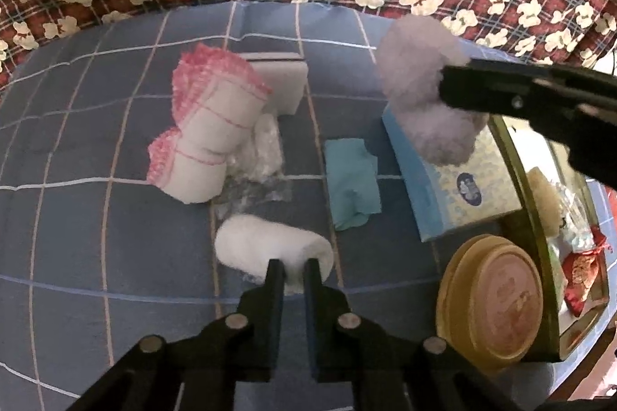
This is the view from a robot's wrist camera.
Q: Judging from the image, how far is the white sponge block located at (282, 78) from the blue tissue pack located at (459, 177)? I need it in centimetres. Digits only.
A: 15.8
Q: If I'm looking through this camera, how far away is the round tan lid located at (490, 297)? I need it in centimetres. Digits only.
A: 15.1
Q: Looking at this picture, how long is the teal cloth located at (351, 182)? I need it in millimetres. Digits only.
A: 72
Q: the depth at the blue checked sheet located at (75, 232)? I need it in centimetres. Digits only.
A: 17.7
